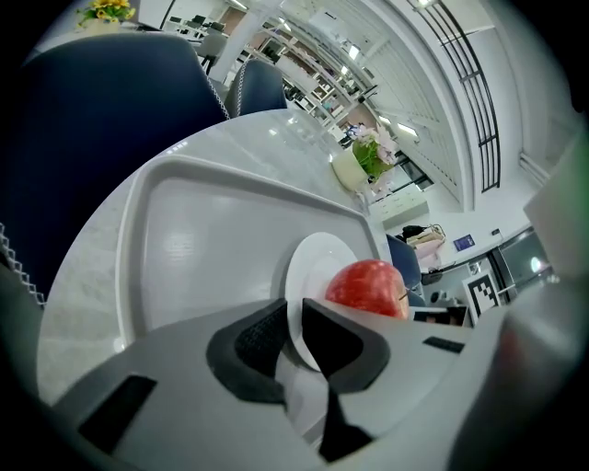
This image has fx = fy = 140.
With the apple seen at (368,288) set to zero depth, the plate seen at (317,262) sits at 48mm.
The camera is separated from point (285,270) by 135mm.
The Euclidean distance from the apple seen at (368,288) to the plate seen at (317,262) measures 60mm.
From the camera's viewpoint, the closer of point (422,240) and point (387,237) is point (387,237).
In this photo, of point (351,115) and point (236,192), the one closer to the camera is point (236,192).
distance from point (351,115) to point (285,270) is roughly 6449mm
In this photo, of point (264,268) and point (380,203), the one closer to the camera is point (264,268).
